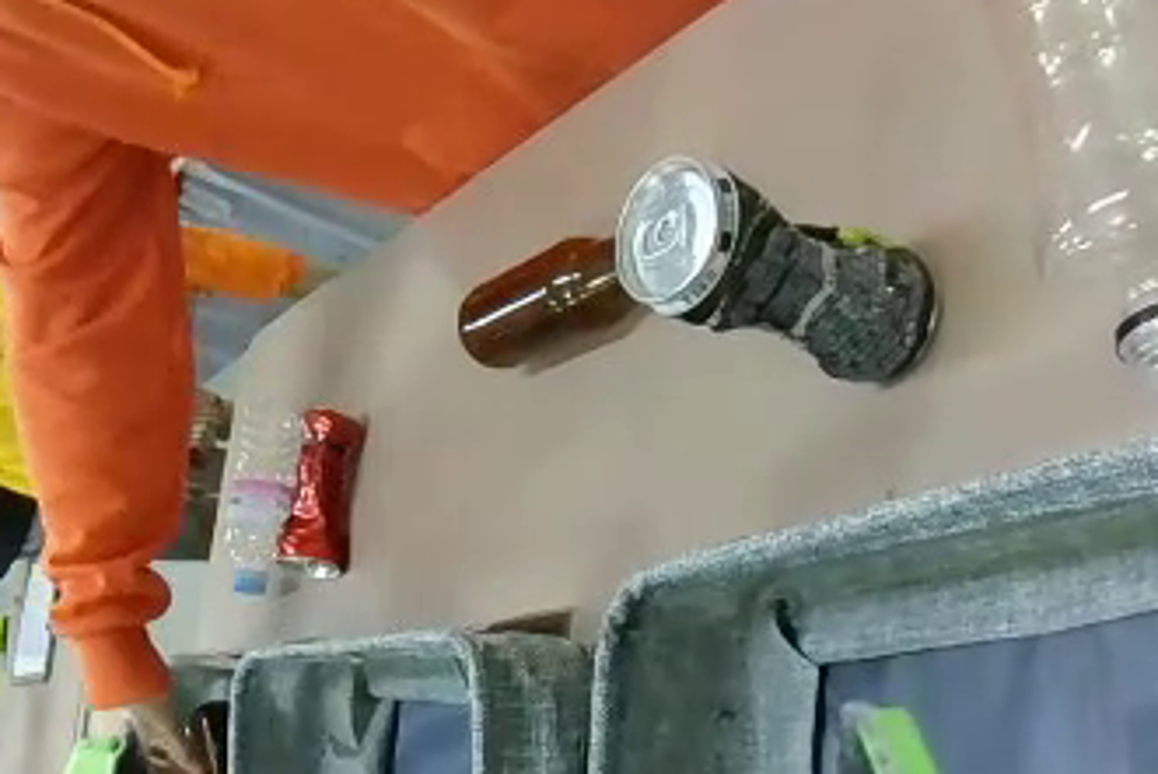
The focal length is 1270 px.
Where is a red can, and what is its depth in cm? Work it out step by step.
Position in the image: (320, 495)
Opposite edges: (311, 567), (332, 411)
Size in the image = √((332 − 311)² + (567 − 411)²) = 157 px
True size ≈ 12.2 cm
Distance from the camera = focal length × true size ÷ size in the image = 1270 × 12.2 ÷ 157 = 98.7 cm
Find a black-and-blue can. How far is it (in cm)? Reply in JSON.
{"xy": [760, 267], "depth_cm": 44.4}
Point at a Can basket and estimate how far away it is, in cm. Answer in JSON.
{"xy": [949, 537], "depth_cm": 38.4}
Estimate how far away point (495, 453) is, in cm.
79.2
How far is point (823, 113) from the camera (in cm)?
58.6
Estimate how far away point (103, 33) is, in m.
0.77
